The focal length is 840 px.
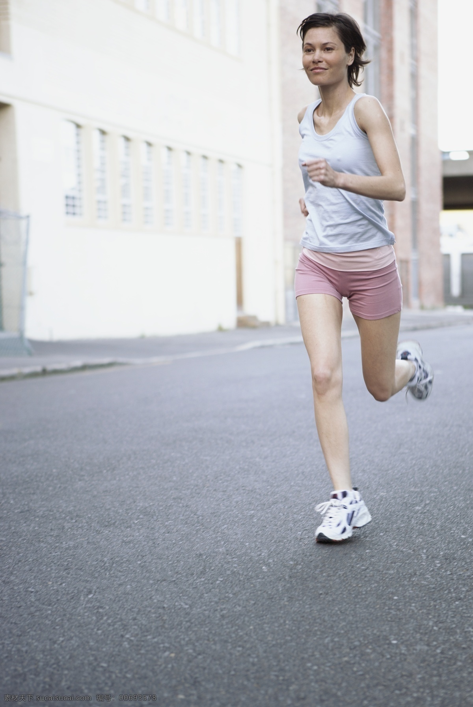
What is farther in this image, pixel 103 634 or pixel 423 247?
pixel 423 247

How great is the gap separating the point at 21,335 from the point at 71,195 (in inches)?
231

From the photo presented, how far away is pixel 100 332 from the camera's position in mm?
18891

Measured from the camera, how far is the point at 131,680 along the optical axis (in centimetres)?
215

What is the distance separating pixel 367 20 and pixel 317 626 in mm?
33892

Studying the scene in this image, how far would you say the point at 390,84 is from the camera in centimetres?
3412

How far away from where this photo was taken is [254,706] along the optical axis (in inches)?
78.6

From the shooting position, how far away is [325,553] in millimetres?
3197

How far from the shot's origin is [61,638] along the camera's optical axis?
245 centimetres

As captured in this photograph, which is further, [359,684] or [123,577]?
[123,577]

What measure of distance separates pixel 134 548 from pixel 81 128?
16463 mm

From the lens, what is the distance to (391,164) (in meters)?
3.28

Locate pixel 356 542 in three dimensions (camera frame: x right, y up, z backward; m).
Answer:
(0.47, -0.75, -3.33)

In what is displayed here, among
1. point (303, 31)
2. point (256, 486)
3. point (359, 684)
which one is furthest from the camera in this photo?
point (256, 486)

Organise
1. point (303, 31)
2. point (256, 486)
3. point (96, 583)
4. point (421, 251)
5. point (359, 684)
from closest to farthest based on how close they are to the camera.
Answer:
point (359, 684) < point (96, 583) < point (303, 31) < point (256, 486) < point (421, 251)

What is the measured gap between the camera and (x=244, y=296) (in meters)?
25.6

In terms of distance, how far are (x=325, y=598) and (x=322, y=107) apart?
78.1 inches

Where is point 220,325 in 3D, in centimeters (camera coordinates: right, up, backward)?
(-45, 79, -2359)

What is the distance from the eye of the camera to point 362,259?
3.50 metres

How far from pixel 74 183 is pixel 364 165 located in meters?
15.8

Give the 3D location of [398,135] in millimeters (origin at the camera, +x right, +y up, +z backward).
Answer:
(6613, 8871, -34250)

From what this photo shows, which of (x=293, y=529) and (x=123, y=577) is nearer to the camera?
(x=123, y=577)

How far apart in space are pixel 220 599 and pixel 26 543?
1070mm
